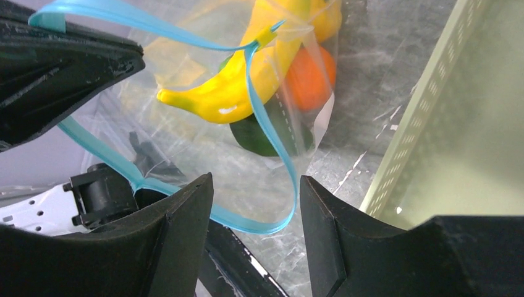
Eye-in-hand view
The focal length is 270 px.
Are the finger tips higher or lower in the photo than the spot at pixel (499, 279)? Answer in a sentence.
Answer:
In the photo, the finger tips appear higher than the spot at pixel (499, 279).
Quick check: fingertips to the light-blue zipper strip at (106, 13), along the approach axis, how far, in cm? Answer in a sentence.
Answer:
The forward offset of the light-blue zipper strip at (106, 13) from the gripper's fingertips along the tool axis is 3.7 centimetres.
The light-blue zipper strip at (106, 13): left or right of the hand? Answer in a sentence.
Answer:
Horizontally, the light-blue zipper strip at (106, 13) is offset from the gripper to the left.
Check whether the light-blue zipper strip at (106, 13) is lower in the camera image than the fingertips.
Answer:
No.
